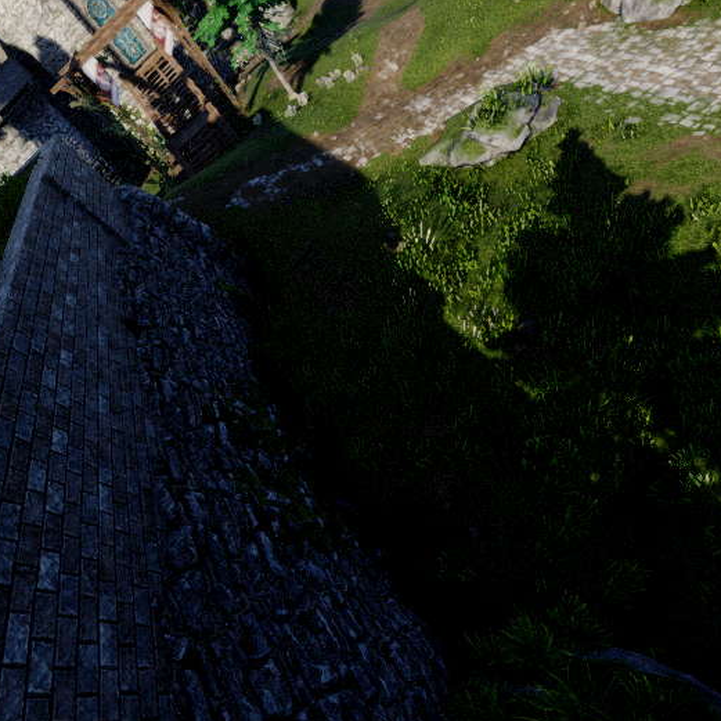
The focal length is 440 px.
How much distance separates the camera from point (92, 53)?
2120 centimetres

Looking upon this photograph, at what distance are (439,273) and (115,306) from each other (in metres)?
7.49

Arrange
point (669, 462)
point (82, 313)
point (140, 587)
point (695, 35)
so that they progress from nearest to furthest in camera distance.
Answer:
point (140, 587) → point (82, 313) → point (669, 462) → point (695, 35)

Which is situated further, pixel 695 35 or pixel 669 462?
pixel 695 35

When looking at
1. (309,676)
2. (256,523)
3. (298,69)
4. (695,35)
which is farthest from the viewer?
(298,69)

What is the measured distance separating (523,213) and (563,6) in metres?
11.2

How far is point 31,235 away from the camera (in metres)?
6.89

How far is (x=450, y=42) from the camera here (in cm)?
1949

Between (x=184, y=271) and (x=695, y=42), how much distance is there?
15.5 m

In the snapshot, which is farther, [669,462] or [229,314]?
[229,314]

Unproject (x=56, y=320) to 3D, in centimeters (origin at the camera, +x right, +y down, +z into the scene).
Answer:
(-425, -56, 594)

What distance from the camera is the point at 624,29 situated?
49.1 ft

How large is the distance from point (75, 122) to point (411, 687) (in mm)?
39285

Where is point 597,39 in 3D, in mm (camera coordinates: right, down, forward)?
(7766, -10616, 15412)

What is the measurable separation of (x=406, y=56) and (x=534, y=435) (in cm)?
1937

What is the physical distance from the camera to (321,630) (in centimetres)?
572

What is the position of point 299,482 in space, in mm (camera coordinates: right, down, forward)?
(-1156, 2263, 8105)

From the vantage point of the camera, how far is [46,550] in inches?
142

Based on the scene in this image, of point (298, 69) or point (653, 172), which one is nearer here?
point (653, 172)

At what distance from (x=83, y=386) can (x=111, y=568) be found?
249cm

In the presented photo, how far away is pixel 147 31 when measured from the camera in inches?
1119

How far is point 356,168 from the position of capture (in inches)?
708

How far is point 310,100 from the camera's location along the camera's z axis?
907 inches
